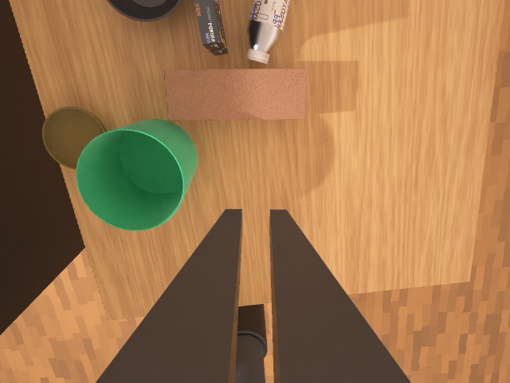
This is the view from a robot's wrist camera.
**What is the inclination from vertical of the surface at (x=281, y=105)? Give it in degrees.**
90

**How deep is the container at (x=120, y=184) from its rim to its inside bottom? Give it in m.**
0.13

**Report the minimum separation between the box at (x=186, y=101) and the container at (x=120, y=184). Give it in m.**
0.01

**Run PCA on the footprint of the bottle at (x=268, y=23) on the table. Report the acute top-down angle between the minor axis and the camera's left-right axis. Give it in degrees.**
20

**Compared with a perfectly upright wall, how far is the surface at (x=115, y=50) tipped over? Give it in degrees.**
90

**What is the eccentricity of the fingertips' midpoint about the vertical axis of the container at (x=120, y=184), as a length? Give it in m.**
0.16

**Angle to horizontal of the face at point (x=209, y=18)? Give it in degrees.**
0

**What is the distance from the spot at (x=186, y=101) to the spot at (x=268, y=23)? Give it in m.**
0.15

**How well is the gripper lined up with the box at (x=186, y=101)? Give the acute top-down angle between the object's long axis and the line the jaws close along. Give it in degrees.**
1

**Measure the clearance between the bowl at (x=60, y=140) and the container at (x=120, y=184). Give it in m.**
0.01

